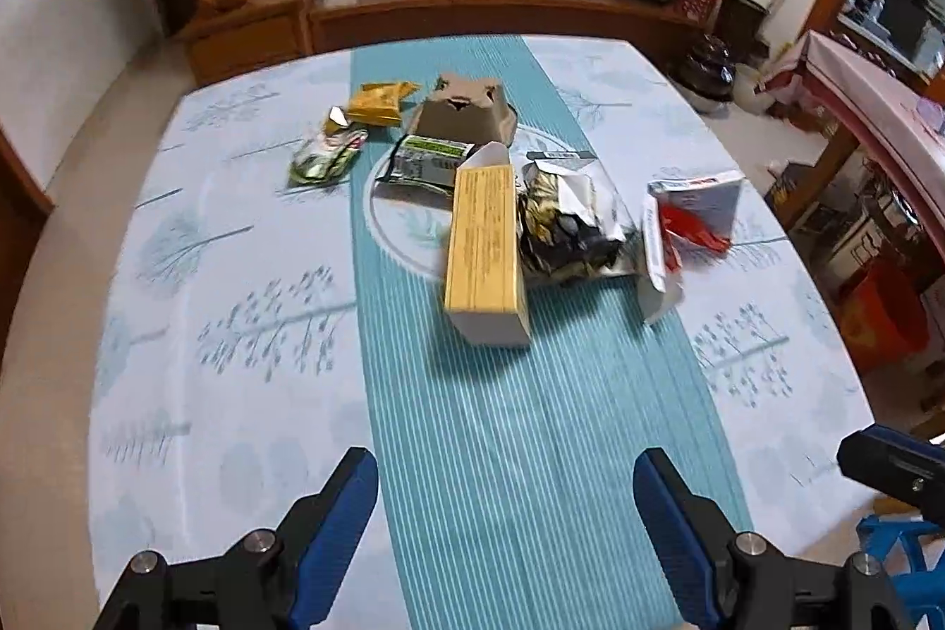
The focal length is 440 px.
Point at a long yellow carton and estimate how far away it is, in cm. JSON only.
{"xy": [485, 248], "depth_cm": 24.9}
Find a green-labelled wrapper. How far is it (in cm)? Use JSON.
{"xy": [425, 160], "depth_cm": 32.5}
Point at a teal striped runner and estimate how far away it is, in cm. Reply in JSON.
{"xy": [517, 432], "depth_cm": 25.6}
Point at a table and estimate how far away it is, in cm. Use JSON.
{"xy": [235, 403], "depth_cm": 24.2}
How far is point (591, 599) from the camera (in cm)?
21.4
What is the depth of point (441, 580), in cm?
21.3
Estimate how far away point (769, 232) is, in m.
0.360
